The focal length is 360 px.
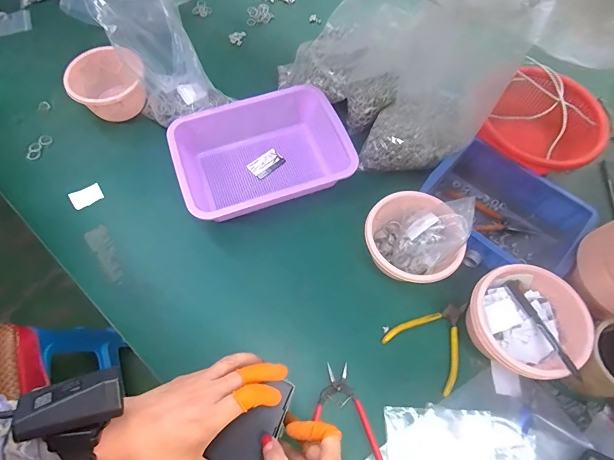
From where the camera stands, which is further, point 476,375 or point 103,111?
point 103,111

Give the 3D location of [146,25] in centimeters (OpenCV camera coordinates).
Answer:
(-37.8, -47.9, 81.2)

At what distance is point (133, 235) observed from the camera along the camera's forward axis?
24.64 inches

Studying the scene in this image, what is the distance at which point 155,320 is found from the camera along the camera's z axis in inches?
22.27

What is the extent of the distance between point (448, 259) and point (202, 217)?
38.5 centimetres

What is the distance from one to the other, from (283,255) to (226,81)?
17.89 inches

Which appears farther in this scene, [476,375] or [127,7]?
[127,7]

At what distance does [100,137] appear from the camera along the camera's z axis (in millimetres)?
716

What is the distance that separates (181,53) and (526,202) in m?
0.66

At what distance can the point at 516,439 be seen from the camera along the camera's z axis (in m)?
0.51

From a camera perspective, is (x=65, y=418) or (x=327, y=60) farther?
(x=327, y=60)

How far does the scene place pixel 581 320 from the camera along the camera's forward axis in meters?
0.52

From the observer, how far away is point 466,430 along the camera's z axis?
0.52 m

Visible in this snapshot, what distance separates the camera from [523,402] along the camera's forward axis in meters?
0.55

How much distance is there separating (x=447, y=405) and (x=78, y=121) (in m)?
0.85

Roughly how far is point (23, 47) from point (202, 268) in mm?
750

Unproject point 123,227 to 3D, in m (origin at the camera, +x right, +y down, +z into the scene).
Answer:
(-0.338, -0.004, 0.636)

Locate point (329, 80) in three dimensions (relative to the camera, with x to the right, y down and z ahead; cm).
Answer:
(4.4, -30.3, 72.7)

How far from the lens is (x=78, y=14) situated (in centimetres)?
78.3

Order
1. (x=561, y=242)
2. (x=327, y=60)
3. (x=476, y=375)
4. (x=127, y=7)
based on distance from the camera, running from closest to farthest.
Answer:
(x=476, y=375)
(x=561, y=242)
(x=327, y=60)
(x=127, y=7)

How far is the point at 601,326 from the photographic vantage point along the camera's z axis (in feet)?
1.71

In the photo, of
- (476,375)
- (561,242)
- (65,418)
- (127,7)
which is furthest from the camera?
(127,7)
